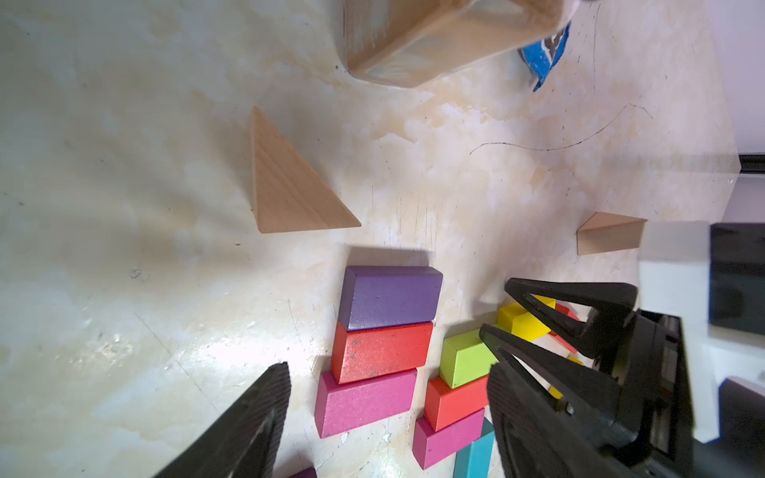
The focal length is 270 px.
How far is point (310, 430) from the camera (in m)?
0.160
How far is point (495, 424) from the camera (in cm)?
8.9
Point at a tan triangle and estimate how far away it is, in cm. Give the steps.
Pixel: (296, 203)
Opposite edges: (255, 211), (309, 164)
Apparent size = √((309 − 255)² + (211 − 164)²) = 72 px
Real size ≈ 2.5 cm
Distance = focal length × real size ÷ apparent size = 270 × 2.5 ÷ 72 = 9.4 cm
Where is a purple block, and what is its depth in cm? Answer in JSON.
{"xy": [389, 296], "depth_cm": 15.0}
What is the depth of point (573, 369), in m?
0.155
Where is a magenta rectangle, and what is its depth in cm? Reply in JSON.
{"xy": [357, 404], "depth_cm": 15.5}
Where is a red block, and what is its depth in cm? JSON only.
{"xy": [373, 352], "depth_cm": 15.4}
